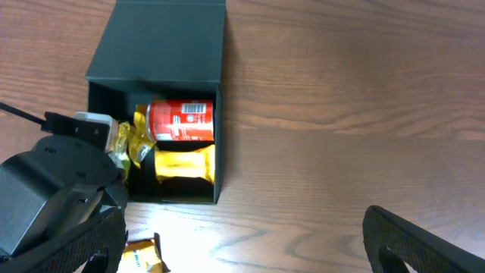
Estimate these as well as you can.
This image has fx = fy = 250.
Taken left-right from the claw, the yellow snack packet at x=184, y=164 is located 9.3 cm to the left.
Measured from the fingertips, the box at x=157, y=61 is 34.5 cm away.
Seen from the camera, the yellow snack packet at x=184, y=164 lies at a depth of 40.1 cm.
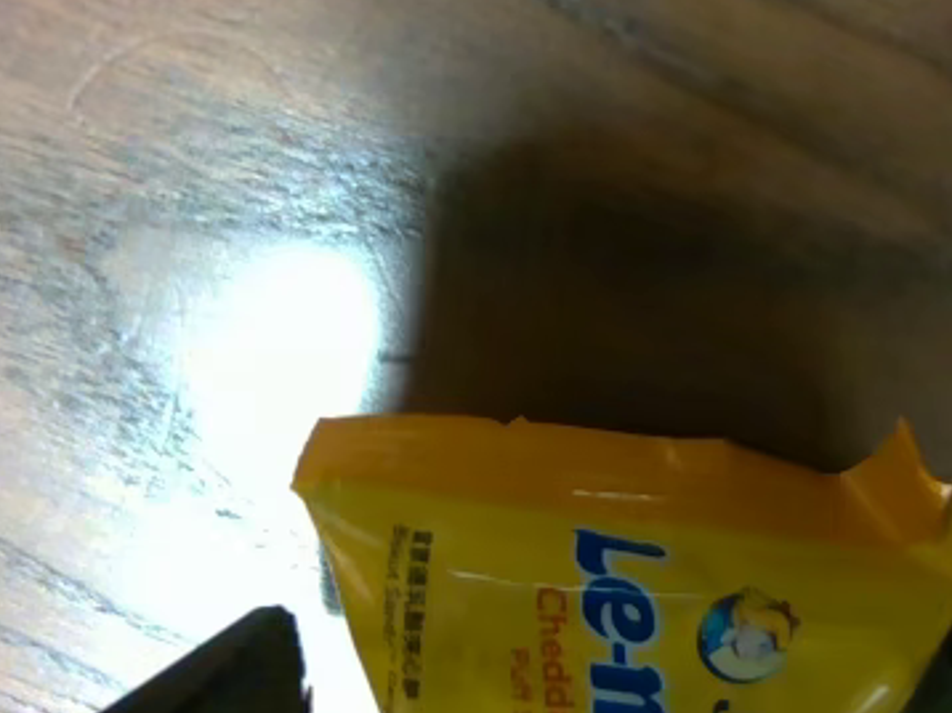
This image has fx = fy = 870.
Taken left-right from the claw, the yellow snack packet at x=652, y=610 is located 0.6 cm to the right.
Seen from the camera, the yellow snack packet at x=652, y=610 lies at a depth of 7.4 cm.
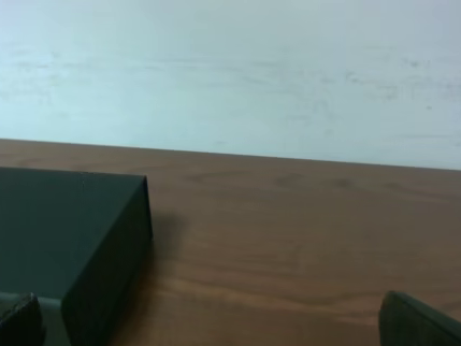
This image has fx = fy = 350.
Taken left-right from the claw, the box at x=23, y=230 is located 15.3 cm to the left.
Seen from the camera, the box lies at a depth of 28.9 cm.
